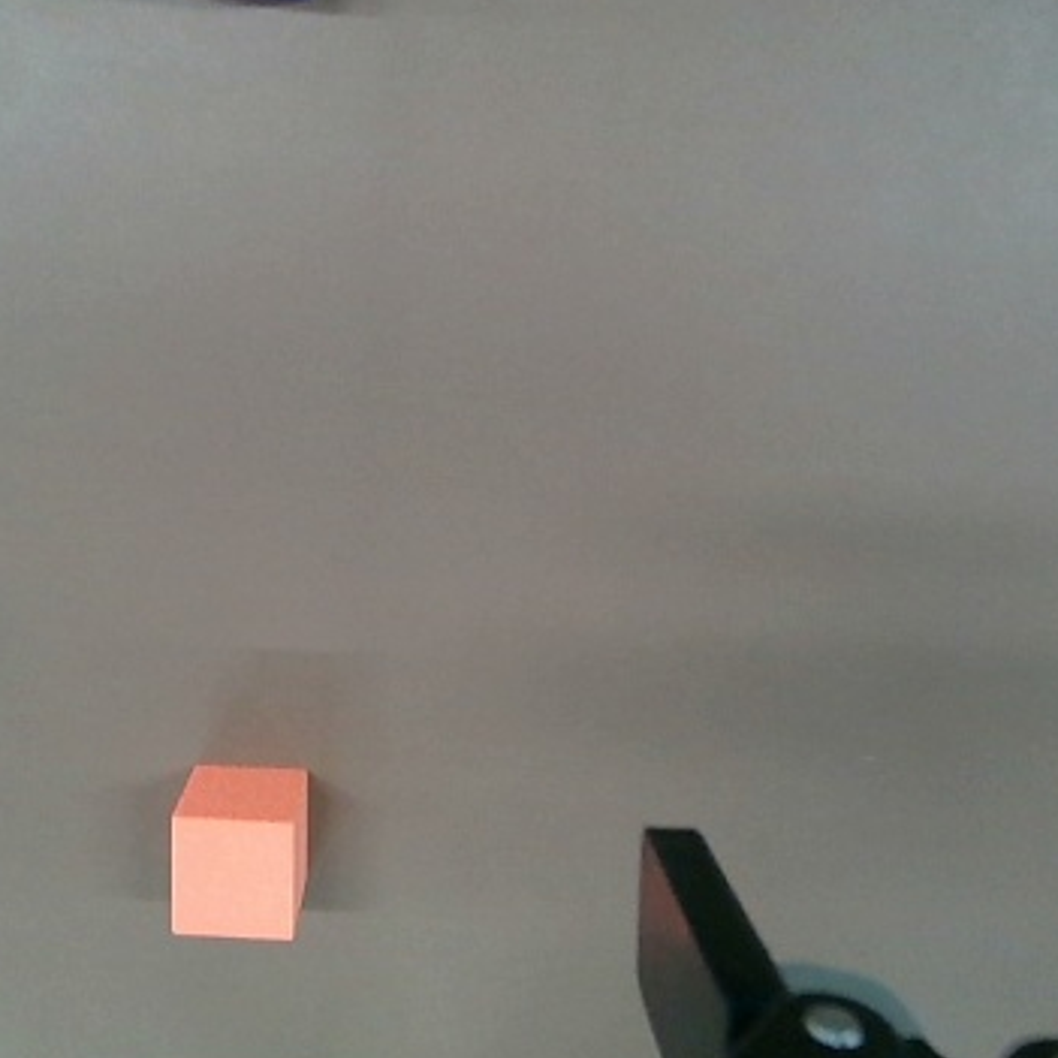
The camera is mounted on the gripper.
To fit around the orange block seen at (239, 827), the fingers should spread 6.4cm.
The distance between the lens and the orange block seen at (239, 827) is 56.1cm.
